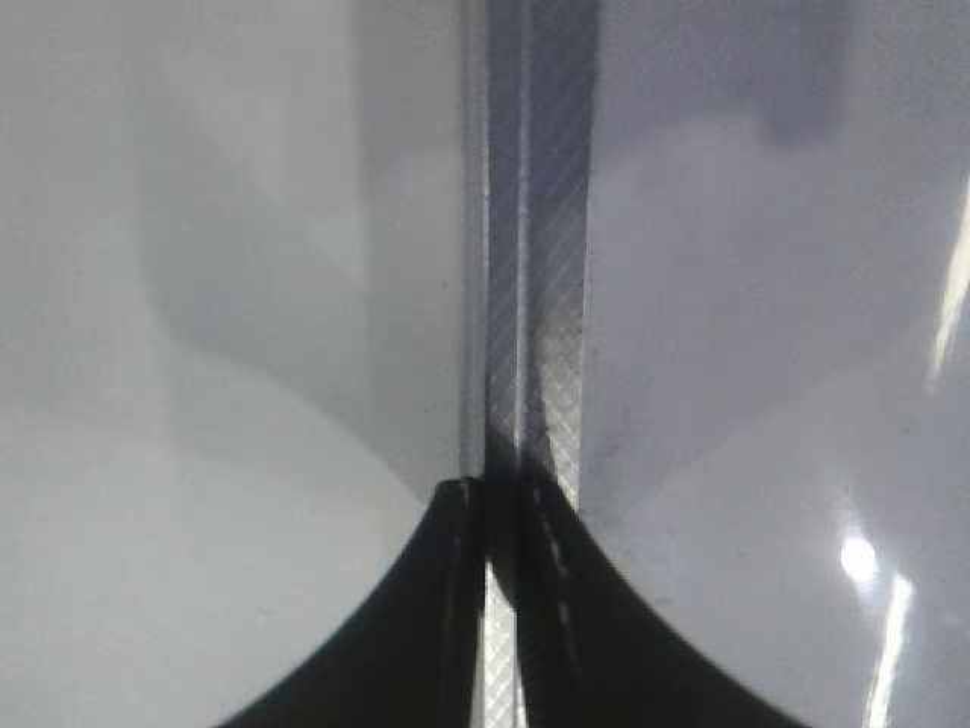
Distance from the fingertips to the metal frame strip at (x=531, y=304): 0.04 m.
